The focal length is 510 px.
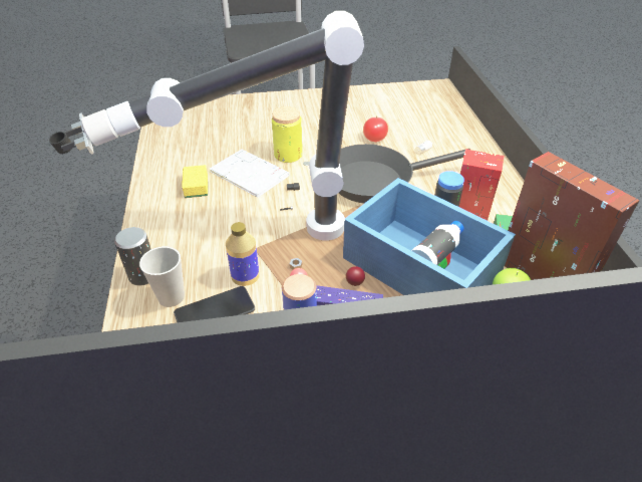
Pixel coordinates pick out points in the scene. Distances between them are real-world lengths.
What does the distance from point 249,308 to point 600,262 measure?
0.703 meters

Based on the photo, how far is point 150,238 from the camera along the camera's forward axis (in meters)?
1.251

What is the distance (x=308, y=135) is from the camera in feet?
5.223

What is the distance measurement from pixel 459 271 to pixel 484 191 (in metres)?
0.218

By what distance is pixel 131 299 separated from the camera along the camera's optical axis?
3.639 ft

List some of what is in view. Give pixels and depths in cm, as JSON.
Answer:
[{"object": "cup", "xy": [168, 281], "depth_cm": 103.1}, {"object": "ball", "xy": [355, 276], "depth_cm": 110.4}, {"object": "can", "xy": [132, 253], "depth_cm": 106.7}, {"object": "bottle", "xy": [242, 255], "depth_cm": 107.3}]

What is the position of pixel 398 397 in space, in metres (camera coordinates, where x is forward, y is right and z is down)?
(0.637, 0.096, 0.193)

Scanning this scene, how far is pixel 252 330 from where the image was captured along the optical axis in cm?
50.3

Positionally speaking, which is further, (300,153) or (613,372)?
(300,153)

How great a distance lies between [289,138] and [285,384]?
95.4cm

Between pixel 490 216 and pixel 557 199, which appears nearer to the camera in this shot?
pixel 557 199

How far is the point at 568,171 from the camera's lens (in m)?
0.975

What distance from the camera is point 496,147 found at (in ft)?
5.057

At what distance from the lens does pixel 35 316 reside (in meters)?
1.895

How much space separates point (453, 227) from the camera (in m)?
1.107

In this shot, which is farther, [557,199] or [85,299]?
[85,299]

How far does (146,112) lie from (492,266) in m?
0.766

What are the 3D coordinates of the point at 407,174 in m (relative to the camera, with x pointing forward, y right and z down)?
(1.392, 0.235, -0.181)
